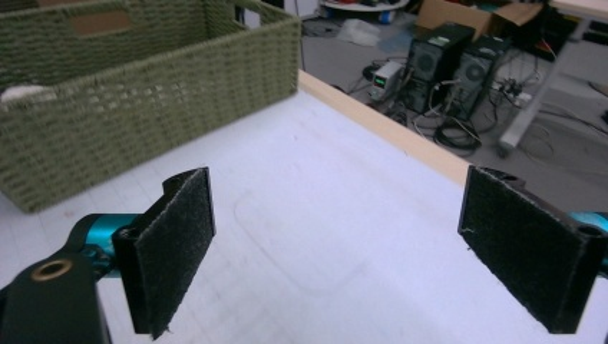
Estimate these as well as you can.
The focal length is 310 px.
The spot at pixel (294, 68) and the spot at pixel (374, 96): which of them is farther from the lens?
the spot at pixel (374, 96)

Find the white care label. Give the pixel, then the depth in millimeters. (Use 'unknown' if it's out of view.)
unknown

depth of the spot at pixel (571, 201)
approx. 1253 mm

